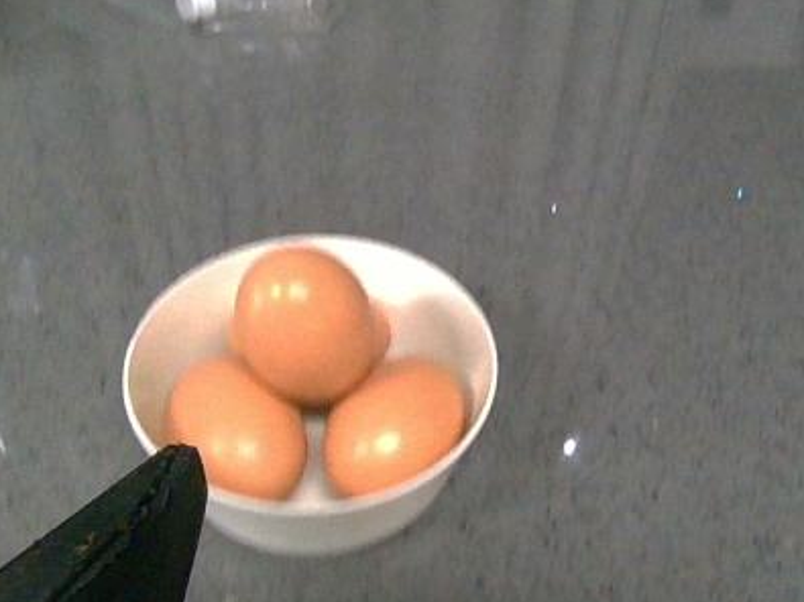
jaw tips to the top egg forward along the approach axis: 12.4 cm
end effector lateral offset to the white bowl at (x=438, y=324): left by 1.3 cm
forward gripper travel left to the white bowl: 17.2 cm
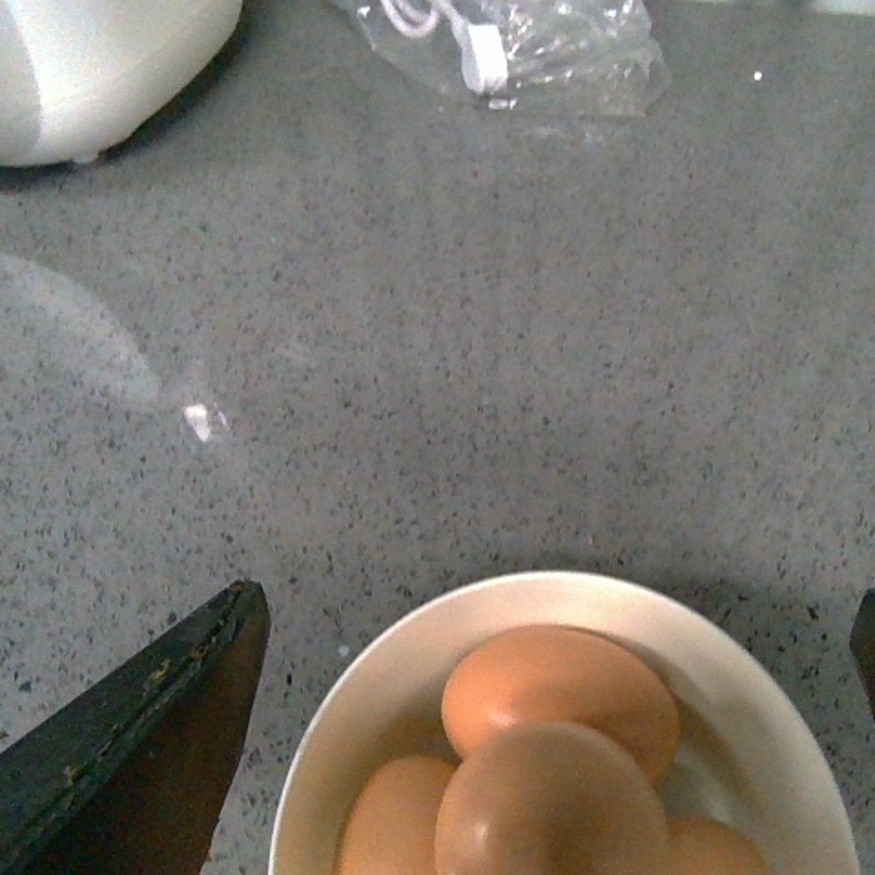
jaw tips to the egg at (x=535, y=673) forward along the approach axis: 4.2 cm
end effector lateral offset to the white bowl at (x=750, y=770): right by 5.1 cm
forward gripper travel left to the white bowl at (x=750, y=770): 2.9 cm
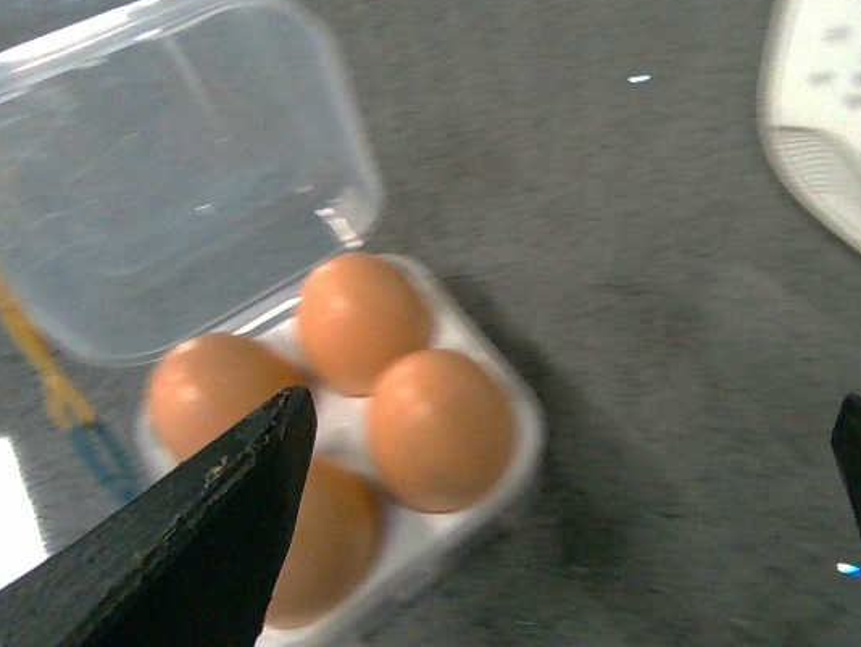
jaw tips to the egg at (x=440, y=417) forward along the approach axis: 5.1 cm
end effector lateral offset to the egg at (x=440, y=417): left by 2.7 cm
